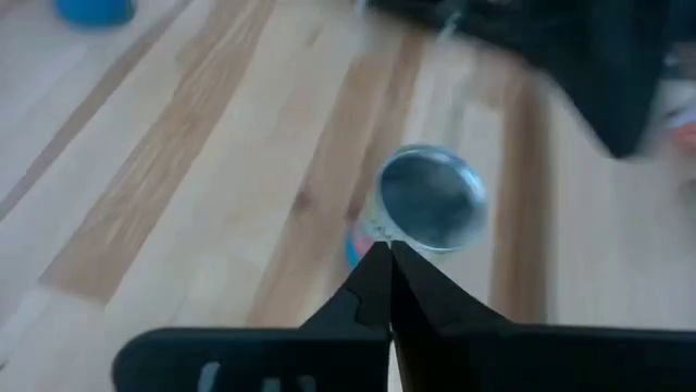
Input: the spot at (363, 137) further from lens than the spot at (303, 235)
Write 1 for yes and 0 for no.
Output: 1
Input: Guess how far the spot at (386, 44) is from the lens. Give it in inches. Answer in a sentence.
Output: The camera is separated from the spot at (386, 44) by 15.6 in.
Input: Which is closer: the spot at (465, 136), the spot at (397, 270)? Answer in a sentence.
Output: Of the spot at (465, 136) and the spot at (397, 270), the camera is closer to the spot at (397, 270).
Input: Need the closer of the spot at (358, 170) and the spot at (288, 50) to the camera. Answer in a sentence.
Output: The spot at (358, 170) and the spot at (288, 50) differ in depth, and the closer of them is the spot at (358, 170).
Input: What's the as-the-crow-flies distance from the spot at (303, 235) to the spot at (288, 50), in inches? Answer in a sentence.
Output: The distance separating the spot at (303, 235) and the spot at (288, 50) is roughly 8.0 in.
